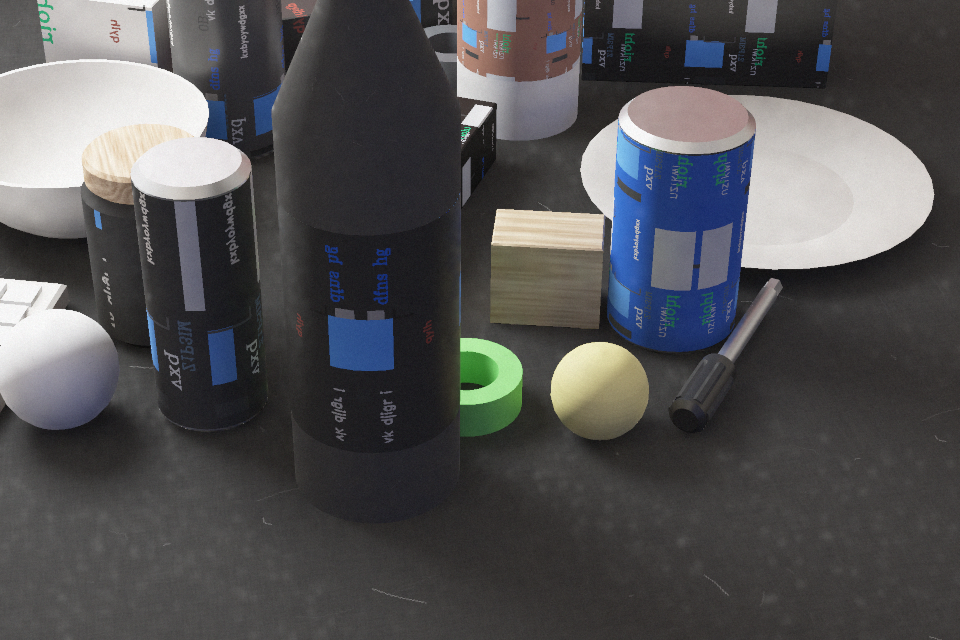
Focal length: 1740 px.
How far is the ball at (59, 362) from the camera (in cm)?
81.2
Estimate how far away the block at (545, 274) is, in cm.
89.3
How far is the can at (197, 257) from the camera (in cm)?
82.0
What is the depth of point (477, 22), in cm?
103.5
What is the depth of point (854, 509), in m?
0.785
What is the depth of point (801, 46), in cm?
111.4
